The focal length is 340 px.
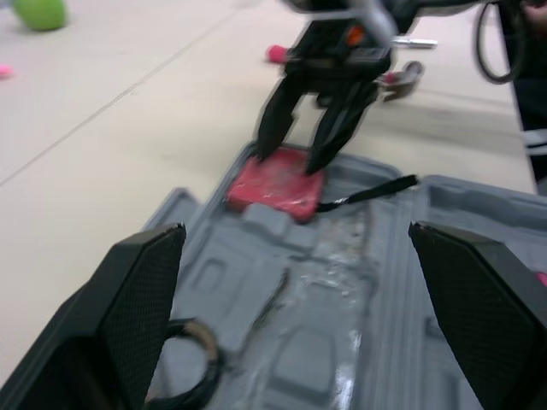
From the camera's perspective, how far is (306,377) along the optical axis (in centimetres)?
16.1

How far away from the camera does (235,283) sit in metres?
0.199

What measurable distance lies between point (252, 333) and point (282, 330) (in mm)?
16

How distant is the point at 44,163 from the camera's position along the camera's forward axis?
1.017 feet

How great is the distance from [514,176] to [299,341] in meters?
0.229

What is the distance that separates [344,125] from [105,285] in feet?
0.586

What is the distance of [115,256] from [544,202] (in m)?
0.247

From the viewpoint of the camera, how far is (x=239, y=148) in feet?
1.021

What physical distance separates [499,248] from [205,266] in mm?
166

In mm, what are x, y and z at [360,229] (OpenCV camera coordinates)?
(58, 15, 223)

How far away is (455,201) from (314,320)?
128 millimetres

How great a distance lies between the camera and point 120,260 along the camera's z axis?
0.069 m

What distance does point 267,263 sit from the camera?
207 millimetres

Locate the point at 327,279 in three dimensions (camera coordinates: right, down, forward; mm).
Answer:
(32, 43, 198)

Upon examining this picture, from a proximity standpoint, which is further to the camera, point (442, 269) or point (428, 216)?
point (428, 216)

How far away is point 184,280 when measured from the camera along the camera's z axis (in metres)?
0.199

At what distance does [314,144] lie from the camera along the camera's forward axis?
20.8 centimetres

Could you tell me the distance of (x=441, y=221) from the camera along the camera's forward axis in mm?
222

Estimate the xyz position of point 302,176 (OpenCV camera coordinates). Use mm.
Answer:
(21, -21, 241)

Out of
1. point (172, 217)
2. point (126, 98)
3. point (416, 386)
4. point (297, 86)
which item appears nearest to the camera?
point (416, 386)

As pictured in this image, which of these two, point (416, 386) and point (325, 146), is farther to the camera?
point (325, 146)

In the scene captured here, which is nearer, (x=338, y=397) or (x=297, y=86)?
(x=338, y=397)

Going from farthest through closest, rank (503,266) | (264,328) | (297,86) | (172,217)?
(297,86) > (172,217) > (264,328) > (503,266)
